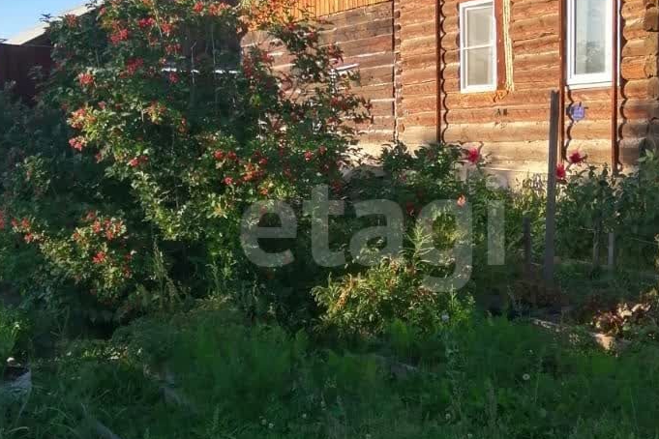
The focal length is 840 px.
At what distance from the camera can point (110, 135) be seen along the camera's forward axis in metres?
6.15

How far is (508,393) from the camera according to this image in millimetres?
4190

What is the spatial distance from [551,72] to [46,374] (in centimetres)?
725

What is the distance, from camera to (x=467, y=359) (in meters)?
4.52

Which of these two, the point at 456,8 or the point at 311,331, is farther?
the point at 456,8

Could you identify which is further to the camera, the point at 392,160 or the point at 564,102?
the point at 564,102

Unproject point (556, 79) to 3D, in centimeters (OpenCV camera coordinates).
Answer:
(274, -168, 1006)

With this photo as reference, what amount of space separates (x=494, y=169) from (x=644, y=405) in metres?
7.07

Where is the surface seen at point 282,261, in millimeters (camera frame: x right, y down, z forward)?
(-337, 301, 6062)

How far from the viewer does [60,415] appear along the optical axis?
14.0ft

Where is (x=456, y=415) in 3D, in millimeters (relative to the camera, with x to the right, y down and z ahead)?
(628, 971, 4140)

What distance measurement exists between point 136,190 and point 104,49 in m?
1.31

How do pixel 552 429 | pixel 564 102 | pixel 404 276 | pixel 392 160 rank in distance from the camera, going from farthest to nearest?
pixel 564 102, pixel 392 160, pixel 404 276, pixel 552 429

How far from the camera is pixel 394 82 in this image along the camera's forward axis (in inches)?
532

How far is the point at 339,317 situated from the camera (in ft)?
18.3

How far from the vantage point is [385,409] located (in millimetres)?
4152

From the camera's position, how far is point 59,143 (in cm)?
697

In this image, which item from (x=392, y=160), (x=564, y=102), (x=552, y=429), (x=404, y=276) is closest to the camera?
(x=552, y=429)

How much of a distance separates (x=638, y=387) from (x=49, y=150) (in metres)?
4.87

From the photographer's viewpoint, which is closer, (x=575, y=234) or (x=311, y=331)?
(x=311, y=331)

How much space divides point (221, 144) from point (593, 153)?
521cm

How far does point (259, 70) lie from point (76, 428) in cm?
337

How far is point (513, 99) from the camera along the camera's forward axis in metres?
10.8
